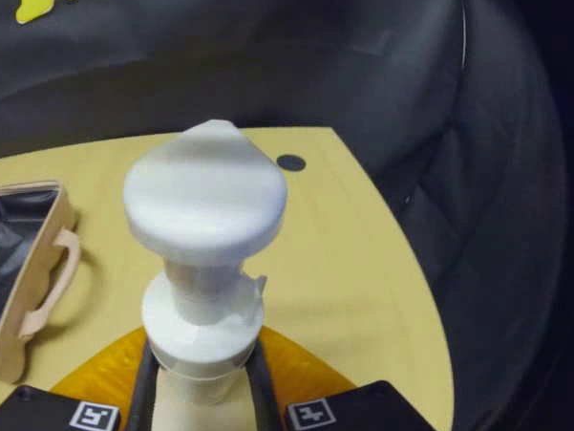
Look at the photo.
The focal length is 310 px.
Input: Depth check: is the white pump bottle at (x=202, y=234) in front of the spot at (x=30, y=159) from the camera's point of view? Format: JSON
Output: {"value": true}
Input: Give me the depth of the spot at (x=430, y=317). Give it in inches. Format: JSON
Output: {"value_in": 14.8}
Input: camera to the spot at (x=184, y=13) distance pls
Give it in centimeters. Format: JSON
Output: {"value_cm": 46.6}
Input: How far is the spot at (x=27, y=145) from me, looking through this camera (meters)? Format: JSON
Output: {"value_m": 0.573}
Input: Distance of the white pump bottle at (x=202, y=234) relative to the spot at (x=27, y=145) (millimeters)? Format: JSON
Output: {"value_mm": 832}
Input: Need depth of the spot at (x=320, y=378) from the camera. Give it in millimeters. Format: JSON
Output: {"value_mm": 98}
